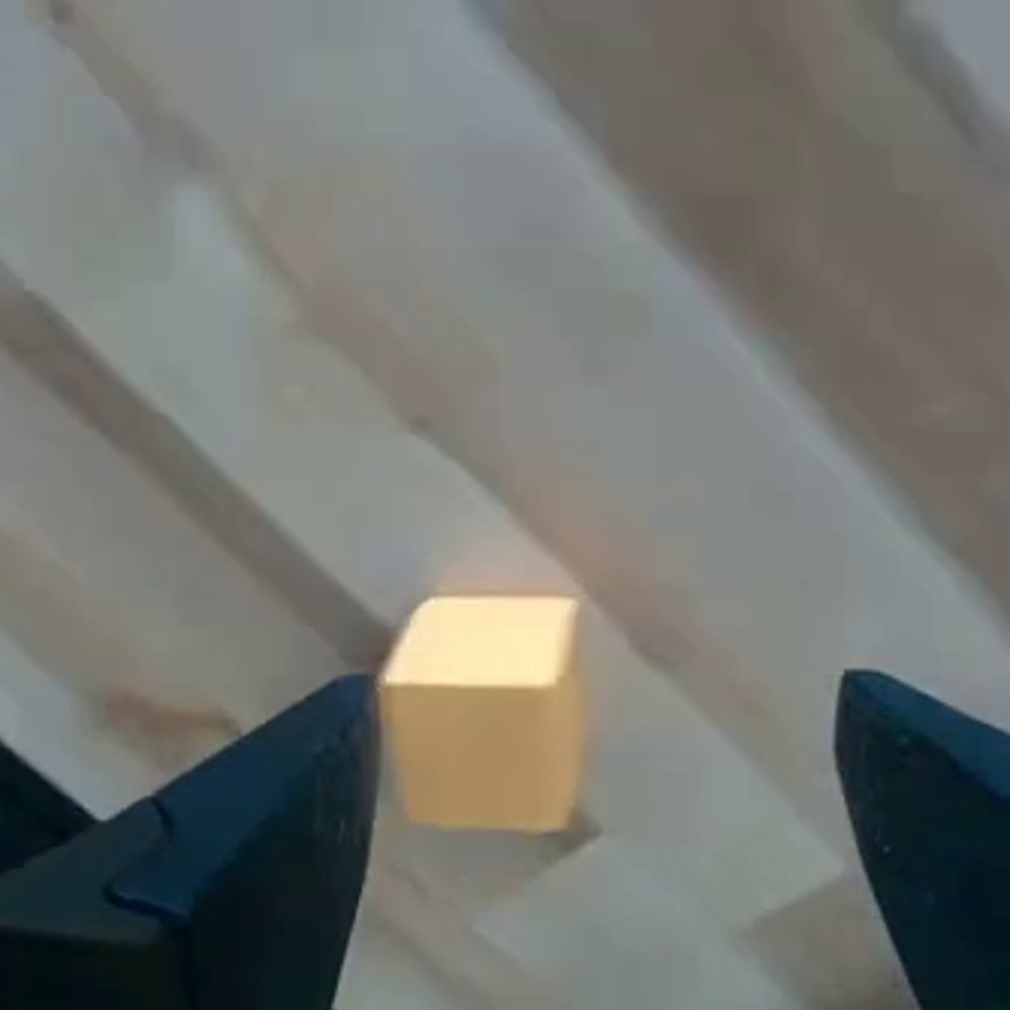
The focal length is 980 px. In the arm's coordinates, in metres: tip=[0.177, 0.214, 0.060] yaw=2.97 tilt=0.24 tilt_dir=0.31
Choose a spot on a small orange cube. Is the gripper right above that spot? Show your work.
Small orange cube: at (489, 713)
Where the gripper would land: (669, 490)
Offset right in the picture ≈ -0.025 m
Offset up in the picture ≈ -0.031 m
Picture right, in the arm's axes = (cos(yaw), sin(yaw)) = (cos(2.97), sin(2.97)) = (-0.985, 0.171)
Picture up, in the arm's axes = (-sin(yaw), cos(yaw)) = (-0.171, -0.985)
Move = offset right · picture right + offset up · picture up = -0.025 · (-0.985, 0.171) + (-0.031) · (-0.171, -0.985) = (0.030, 0.026) m
New position = tip + move = (0.177, 0.214) + (0.030, 0.026) = (0.207, 0.240) m
Length of the move = √(0.030² + 0.026²) = 0.040 m
Lined up (within 0.02 m)? 0.040 ≥ 0.02, so no
